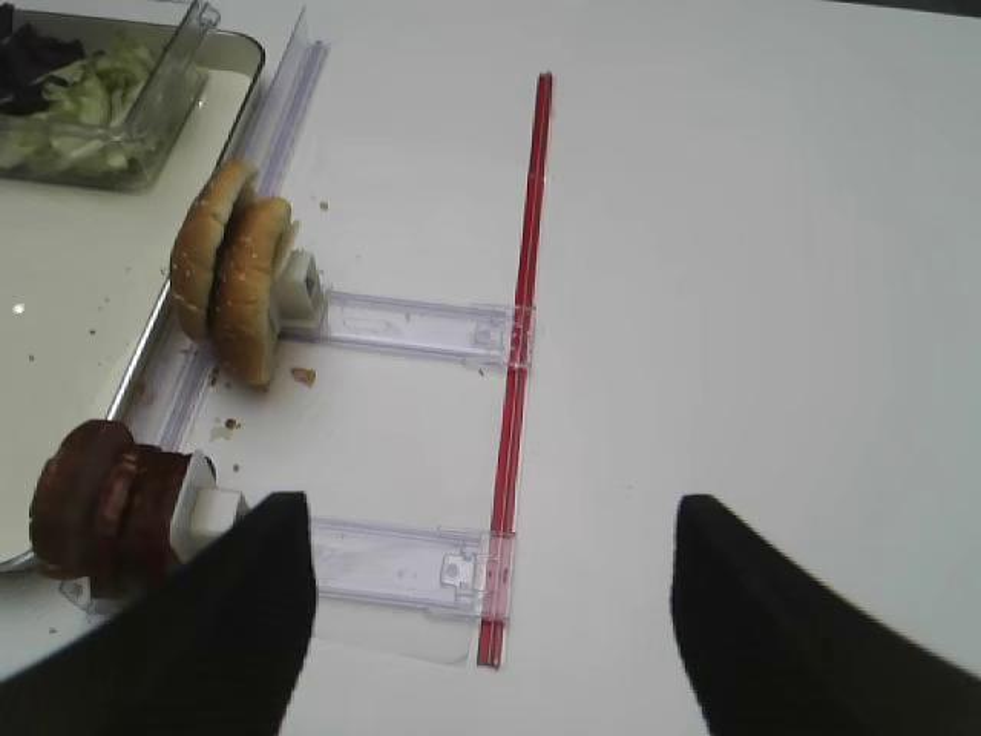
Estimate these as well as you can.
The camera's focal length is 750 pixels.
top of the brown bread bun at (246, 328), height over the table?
It reaches 8.0 cm.

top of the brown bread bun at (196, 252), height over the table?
It reaches 9.6 cm.

